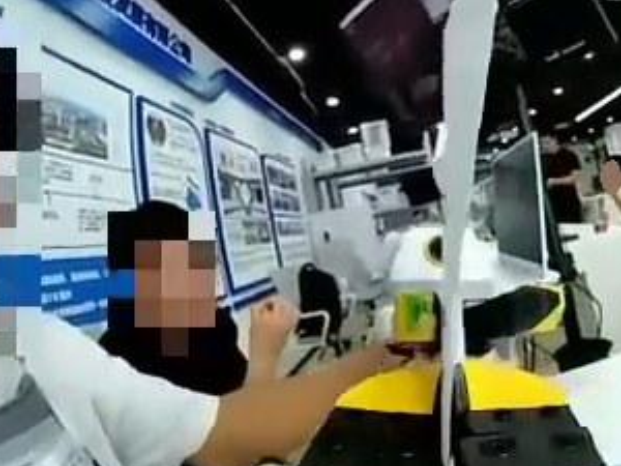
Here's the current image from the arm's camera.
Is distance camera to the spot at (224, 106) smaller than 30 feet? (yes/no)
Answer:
yes
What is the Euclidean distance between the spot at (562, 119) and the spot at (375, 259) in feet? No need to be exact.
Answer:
9 feet
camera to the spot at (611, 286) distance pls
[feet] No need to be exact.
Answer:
6 feet
